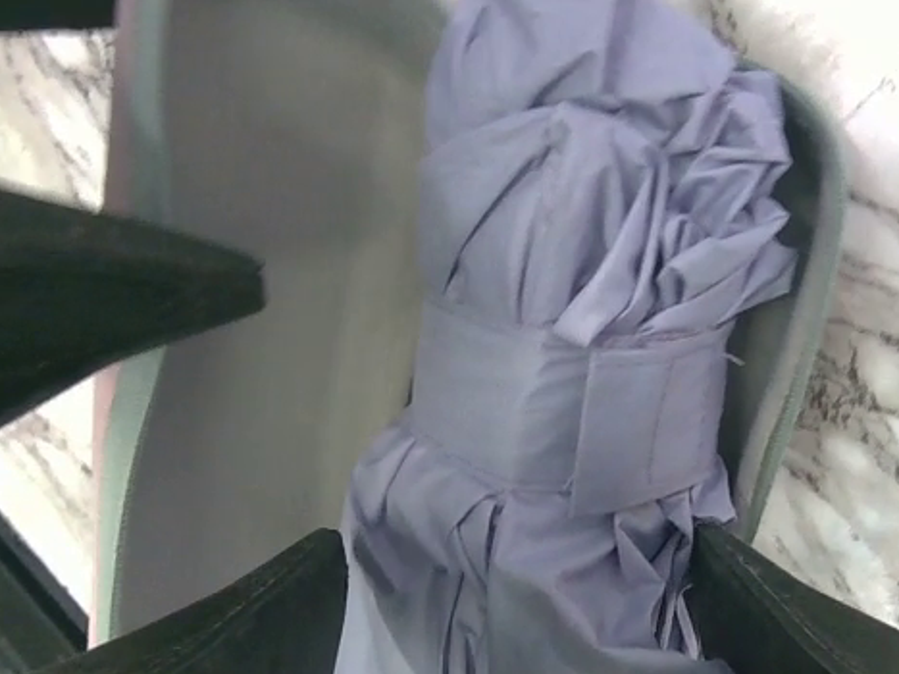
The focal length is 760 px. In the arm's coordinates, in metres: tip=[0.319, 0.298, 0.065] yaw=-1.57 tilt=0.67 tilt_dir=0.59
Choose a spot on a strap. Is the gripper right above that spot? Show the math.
Strap: at (609, 424)
Where the gripper would land: (517, 542)
Error right in the image ≈ 0.022 m
Error up in the image ≈ 0.029 m
Image right, in the arm's axes = (cos(yaw), sin(yaw)) = (cos(-1.57), sin(-1.57)) = (0.001, -1.000)
Image up, in the arm's axes = (-sin(yaw), cos(yaw)) = (1.000, 0.001)
Move = error right × image right + error up × image up = 0.022 × (0.001, -1.000) + 0.029 × (1.000, 0.001) = (0.029, -0.022) m
New position = tip + move = (0.319, 0.298) + (0.029, -0.022) = (0.348, 0.276) m
Length of the move = √(0.029² + (-0.022)²) = 0.036 m
Lined up (within 0.02 m)? 0.036 ≥ 0.02, so no
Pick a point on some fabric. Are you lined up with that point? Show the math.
Fabric: at (601, 218)
Where the gripper would land: (517, 542)
Error right in the image ≈ 0.020 m
Error up in the image ≈ 0.061 m
Image right, in the arm's axes = (cos(yaw), sin(yaw)) = (cos(-1.57), sin(-1.57)) = (0.001, -1.000)
Image up, in the arm's axes = (-sin(yaw), cos(yaw)) = (1.000, 0.001)
Move = error right × image right + error up × image up = 0.020 × (0.001, -1.000) + 0.061 × (1.000, 0.001) = (0.061, -0.020) m
New position = tip + move = (0.319, 0.298) + (0.061, -0.020) = (0.380, 0.278) m
Length of the move = √(0.061² + (-0.020)²) = 0.064 m
Lined up (within 0.02 m)? 0.064 ≥ 0.02, so no
